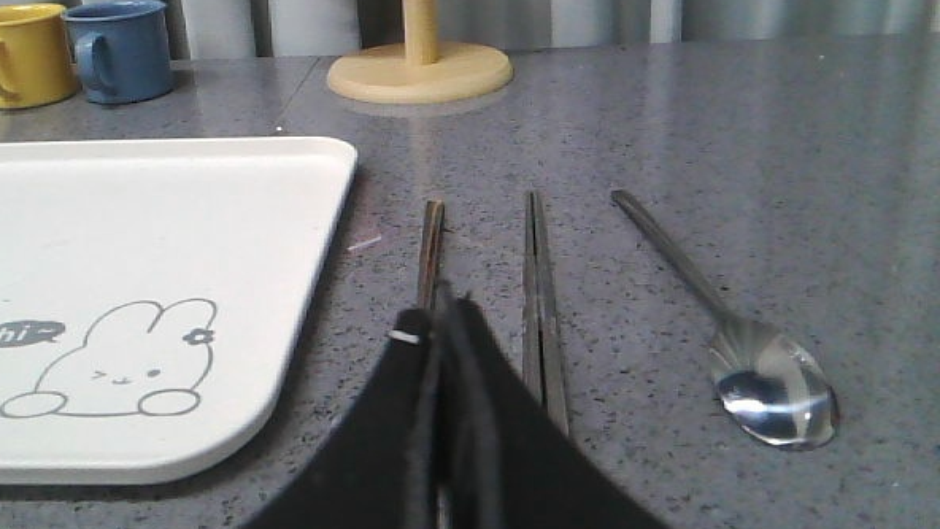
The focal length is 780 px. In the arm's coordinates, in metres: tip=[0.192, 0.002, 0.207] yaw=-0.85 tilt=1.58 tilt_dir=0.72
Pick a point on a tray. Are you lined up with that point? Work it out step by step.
Tray: at (119, 285)
Going straight down, the gripper lands: below the image
Gap right in the image ≈ -0.145 m
Gap up in the image ≈ 0.199 m
Image right, in the arm's axes = (cos(yaw), sin(yaw)) = (cos(-0.85), sin(-0.85)) = (0.660, -0.751)
Image up, in the arm's axes = (-sin(yaw), cos(yaw)) = (0.751, 0.660)
Move = gap right · image right + gap up · image up = -0.145 · (0.660, -0.751) + 0.199 · (0.751, 0.660) = (0.054, 0.240) m
Goal = tip + move = (0.192, 0.002) + (0.054, 0.240) = (0.246, 0.242) m
Distance to move = √(0.054² + 0.240²) = 0.246 m
Lined up (within 0.02 m)? 0.246 ≥ 0.02, so no
